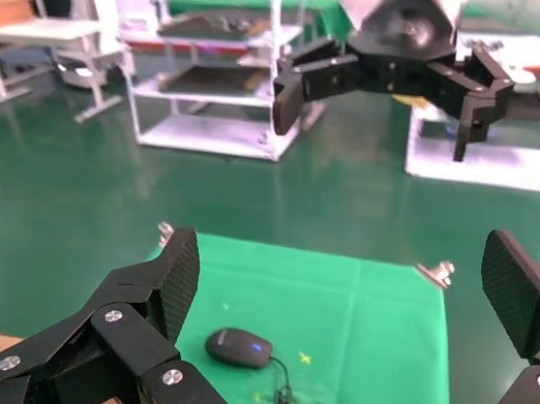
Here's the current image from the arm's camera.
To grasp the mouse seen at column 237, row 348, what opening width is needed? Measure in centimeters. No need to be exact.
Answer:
5 cm
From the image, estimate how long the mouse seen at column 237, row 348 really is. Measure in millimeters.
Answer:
97 mm
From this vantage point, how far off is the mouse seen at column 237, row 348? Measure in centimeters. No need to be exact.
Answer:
65 cm
